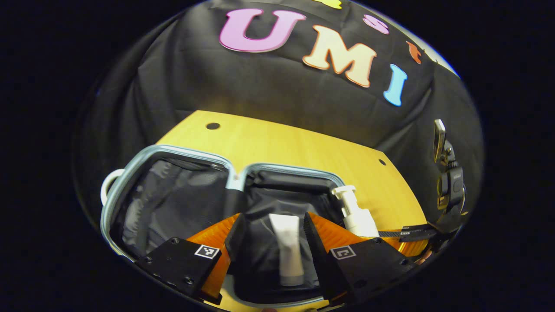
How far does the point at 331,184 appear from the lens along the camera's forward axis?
0.952ft

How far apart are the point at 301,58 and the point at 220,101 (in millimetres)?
394

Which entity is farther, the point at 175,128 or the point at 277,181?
the point at 175,128

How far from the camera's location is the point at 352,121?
1.979ft

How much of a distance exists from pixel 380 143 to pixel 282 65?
0.744m

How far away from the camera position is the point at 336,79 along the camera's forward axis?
46.0 cm

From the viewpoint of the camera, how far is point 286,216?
0.800ft

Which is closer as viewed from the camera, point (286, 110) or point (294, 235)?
point (294, 235)

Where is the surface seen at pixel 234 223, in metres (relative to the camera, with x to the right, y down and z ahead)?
(-0.042, 0.072, 0.117)

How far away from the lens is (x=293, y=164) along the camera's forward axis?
0.408 meters

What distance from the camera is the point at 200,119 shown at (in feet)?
1.588

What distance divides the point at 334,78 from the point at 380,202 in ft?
1.899

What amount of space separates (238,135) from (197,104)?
30.1cm

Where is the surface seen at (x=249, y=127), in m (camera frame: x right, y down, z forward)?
(-0.106, -0.141, 0.523)

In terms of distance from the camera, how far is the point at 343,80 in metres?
0.462

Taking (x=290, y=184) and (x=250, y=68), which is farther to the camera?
(x=250, y=68)

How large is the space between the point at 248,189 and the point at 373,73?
2.544 ft

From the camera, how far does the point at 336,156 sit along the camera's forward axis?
511mm

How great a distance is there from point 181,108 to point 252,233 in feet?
2.190

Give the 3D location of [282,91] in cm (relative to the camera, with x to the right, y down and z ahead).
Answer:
(2.2, -31.2, 50.2)

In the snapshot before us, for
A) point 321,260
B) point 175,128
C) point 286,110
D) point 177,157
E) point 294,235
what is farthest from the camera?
point 286,110

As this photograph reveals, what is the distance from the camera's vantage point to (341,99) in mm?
527

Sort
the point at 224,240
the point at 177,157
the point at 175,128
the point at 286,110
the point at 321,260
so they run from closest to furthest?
the point at 321,260
the point at 224,240
the point at 177,157
the point at 175,128
the point at 286,110
